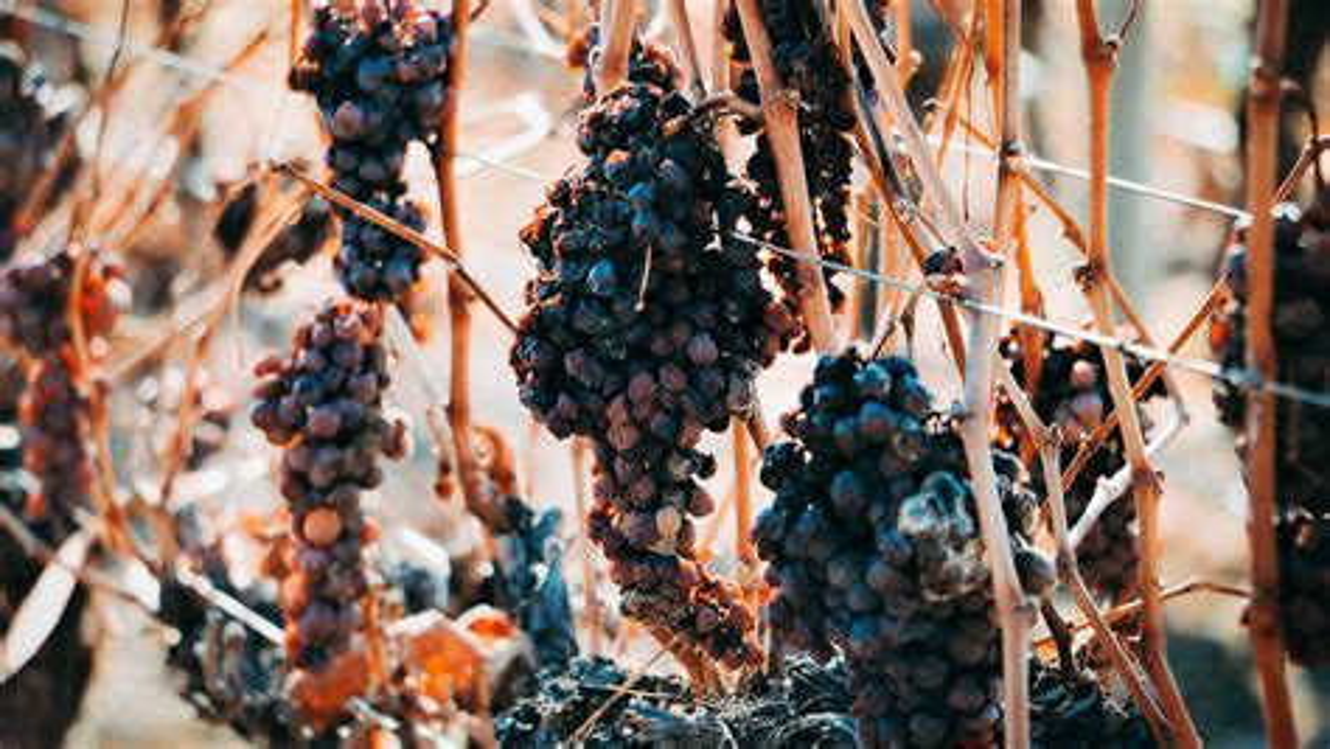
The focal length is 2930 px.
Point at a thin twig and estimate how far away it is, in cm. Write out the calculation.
Position in the image: (408, 237)
Opposite edges: (276, 164), (514, 324)
Size in the image = √((514 − 276)² + (324 − 164)²) = 287 px
Physical size ≈ 9.9 cm
Distance = focal length × physical size / size in the image = 2930 × 9.9 / 287 = 101.1 cm
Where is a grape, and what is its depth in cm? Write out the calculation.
Position in the image: (646, 340)
Opposite edges: (635, 49), (669, 638)
Size in the image = √((669 − 635)² + (638 − 49)²) = 590 px
Physical size ≈ 17.3 cm
Distance = focal length × physical size / size in the image = 2930 × 17.3 / 590 = 85.9 cm
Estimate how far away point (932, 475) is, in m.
0.791
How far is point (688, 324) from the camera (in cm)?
85.3
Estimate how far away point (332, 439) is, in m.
1.082
